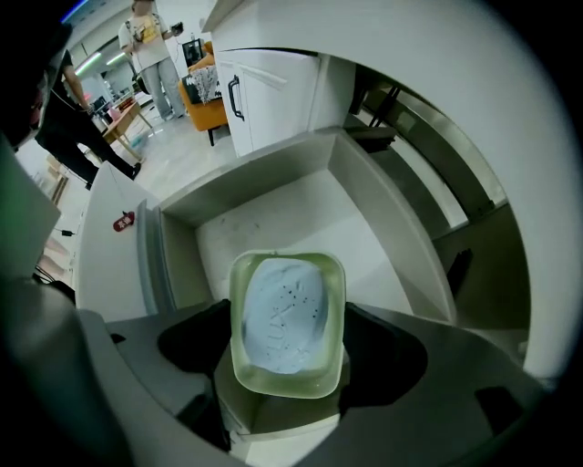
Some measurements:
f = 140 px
> Guess how far pixel 310,282 is from the lens.
7.9 cm
> Say whether the open white drawer located at 300,214 is located less than 30 cm from the camera that shot this.
yes
> Please report the distance between the lens and pixel 356,250.
14.7 cm
> Can you tell how far the pale green soap dish located at 288,322 is from the camera?
7.1 cm
> is pixel 302,291 closer than 3 cm to the camera
no
> As seen in the photo, which lies farther from the camera: pixel 180,303 or pixel 255,243?
pixel 255,243
> I need the actual distance from the pale green soap dish located at 288,322 to the open white drawer located at 300,214, not the on-screen one.
11.9 cm
